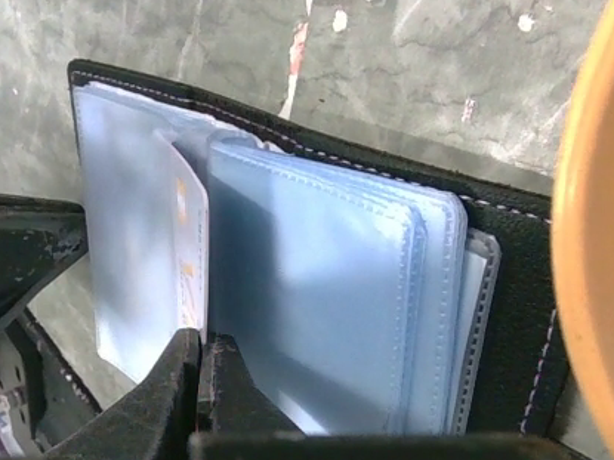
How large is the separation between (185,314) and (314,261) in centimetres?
5.2

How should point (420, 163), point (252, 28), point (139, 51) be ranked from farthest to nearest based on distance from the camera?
point (139, 51) > point (252, 28) > point (420, 163)

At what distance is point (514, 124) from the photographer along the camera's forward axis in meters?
0.103

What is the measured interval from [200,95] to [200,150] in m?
0.015

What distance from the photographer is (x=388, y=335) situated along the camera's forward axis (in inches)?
4.74

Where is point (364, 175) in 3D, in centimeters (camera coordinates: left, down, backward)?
(-1.0, -1.0, -12.0)

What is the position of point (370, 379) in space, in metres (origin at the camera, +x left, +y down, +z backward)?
(-0.012, 0.029, -0.126)

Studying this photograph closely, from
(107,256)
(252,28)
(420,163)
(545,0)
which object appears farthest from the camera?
(107,256)

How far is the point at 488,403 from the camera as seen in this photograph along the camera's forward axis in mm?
112

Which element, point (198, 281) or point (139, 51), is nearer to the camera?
point (198, 281)

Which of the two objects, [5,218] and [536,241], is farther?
[5,218]

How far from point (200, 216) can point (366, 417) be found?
58mm

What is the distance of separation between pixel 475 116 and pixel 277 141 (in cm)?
4.6

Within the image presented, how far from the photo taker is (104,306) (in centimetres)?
21.1

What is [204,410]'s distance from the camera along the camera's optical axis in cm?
9.6

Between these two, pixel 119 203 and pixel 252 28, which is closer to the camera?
pixel 252 28

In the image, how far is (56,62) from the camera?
21.2cm

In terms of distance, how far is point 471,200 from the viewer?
4.21 inches

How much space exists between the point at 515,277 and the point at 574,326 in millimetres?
50

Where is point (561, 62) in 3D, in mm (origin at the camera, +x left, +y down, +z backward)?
(-35, -23, -96)

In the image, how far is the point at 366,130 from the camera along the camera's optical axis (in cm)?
12.4

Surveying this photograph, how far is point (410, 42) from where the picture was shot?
0.112m

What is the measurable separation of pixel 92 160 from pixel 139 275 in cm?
3.8
